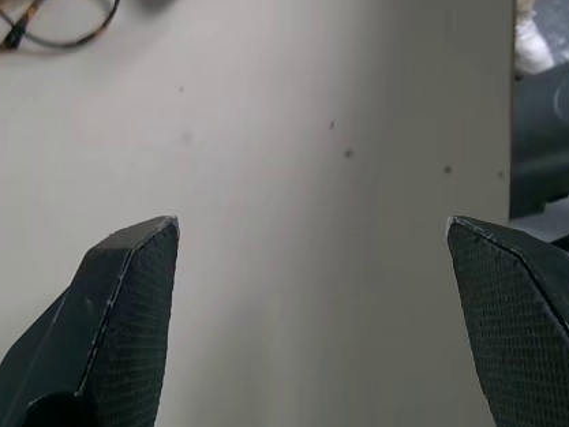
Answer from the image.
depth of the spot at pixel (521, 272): 7.8 cm.
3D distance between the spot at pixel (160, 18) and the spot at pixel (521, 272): 19.2 cm.
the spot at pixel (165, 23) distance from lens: 22.2 cm.
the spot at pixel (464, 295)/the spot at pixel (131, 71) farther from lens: The spot at pixel (131, 71).
